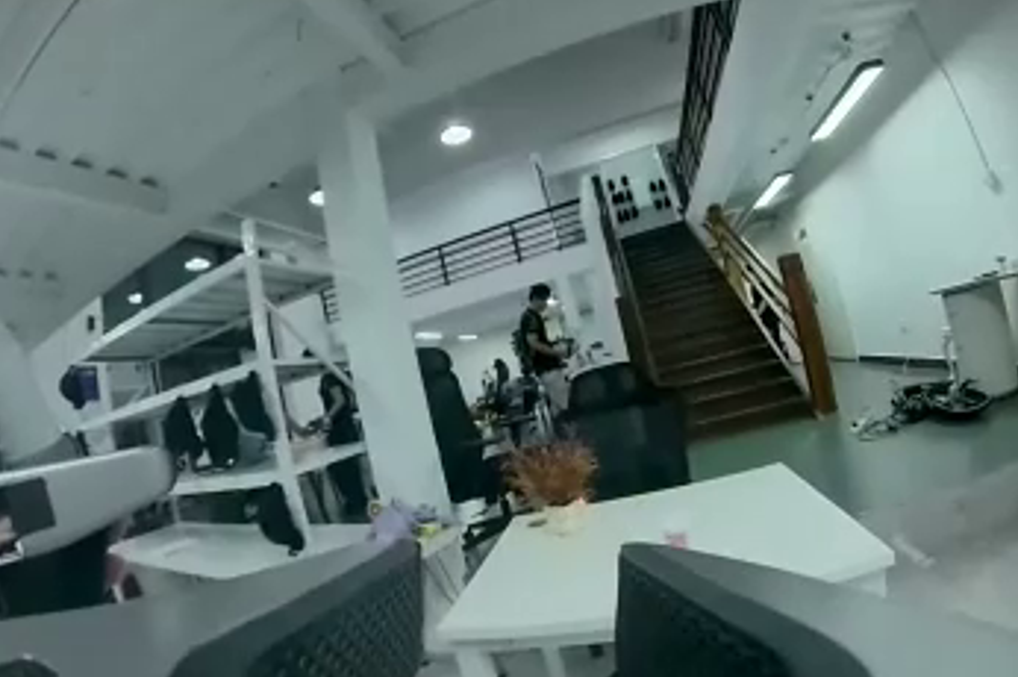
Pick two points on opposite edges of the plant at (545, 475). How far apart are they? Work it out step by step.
Physical span: about 20.4 cm
Edge pixels: (507, 475), (592, 475)
Span in the image = 592 - 507 = 85 px
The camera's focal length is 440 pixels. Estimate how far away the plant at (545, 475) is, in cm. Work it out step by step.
Depth = focal length * physical span / span in the image = 440 * 20.4 / 85 = 105.6 cm
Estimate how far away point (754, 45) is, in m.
2.369
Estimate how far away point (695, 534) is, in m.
0.872
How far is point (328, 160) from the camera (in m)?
1.943
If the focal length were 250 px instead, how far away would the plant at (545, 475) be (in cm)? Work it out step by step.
Depth = focal length * physical span / span in the image = 250 * 20.4 / 85 = 60.0 cm
